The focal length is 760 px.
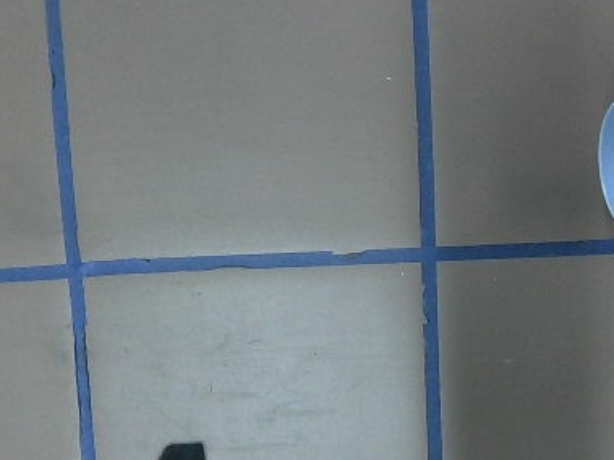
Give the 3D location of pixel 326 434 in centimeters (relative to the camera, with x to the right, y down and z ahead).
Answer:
(1.3, 14.0, 51.2)

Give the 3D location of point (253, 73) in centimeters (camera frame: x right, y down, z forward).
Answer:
(-3.4, -10.2, 50.6)

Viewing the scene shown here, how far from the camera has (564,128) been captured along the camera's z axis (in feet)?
1.574

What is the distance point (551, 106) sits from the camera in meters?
0.480

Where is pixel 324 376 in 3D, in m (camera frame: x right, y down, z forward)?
(0.012, 0.099, 0.510)

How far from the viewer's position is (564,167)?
0.481 metres

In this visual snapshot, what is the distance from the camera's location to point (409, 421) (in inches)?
19.82

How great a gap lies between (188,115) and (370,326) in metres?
0.184

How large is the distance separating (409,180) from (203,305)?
0.531ft

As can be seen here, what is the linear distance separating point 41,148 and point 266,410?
0.232 meters

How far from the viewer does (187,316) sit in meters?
0.521

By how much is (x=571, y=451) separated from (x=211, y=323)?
25.8 centimetres

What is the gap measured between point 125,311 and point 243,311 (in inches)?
3.19

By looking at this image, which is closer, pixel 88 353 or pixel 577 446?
pixel 577 446

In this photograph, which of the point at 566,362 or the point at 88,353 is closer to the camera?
the point at 566,362

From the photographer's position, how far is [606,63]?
0.474 meters

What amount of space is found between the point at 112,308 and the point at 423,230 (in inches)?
8.55

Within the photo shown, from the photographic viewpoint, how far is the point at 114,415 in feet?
1.744

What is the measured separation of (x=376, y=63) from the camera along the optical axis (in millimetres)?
495

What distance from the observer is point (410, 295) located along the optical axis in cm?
49.9

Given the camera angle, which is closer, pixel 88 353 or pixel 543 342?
pixel 543 342
